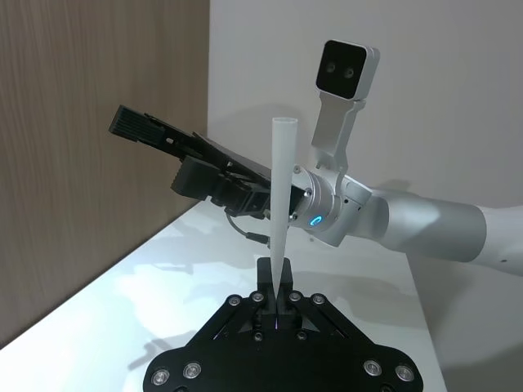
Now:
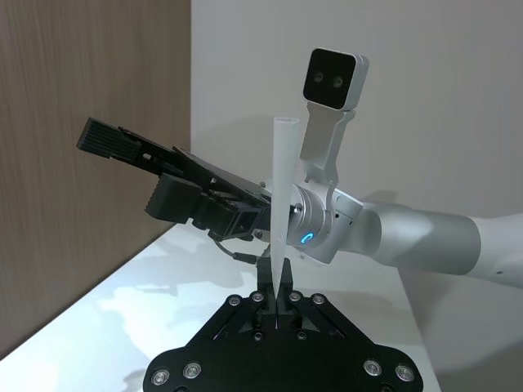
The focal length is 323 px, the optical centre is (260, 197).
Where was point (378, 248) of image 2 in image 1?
[385, 234]
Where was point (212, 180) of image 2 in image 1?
[229, 164]
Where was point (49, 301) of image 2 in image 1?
[76, 274]
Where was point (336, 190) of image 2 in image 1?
[346, 177]
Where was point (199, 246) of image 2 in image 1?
[213, 228]
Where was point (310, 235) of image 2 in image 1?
[319, 218]
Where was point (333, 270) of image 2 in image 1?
[341, 254]
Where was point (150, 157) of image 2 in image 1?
[173, 141]
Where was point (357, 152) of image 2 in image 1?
[371, 140]
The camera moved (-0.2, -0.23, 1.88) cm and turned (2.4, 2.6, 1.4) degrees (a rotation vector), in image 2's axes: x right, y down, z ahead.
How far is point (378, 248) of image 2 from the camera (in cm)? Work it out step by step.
In image 1: (385, 234)
Lens distortion: small
With the camera's turn undone = (385, 234) rotated by (-2.4, -2.6, -1.4) degrees = (370, 244)
Disparity in x = 370 − 378 = -8 px, too small to triangulate
Estimated depth ≈ 34.9 cm
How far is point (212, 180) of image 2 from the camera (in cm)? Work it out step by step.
In image 1: (229, 164)
Lens distortion: small
With the camera's turn undone = (229, 164) rotated by (-2.4, -2.6, -1.4) degrees = (214, 178)
Disparity in x = 214 − 212 = 2 px, too small to triangulate
Estimated depth ≈ 19.9 cm
